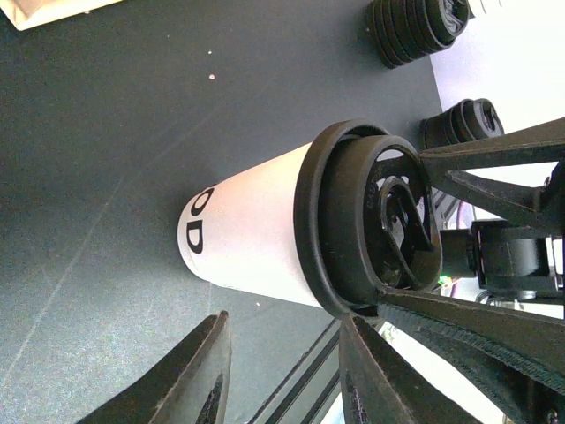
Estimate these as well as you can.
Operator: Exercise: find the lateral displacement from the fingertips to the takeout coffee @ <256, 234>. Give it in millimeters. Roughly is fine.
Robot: Left by 13 mm.
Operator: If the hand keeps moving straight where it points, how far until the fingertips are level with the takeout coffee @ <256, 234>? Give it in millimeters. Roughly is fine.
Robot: 56 mm.
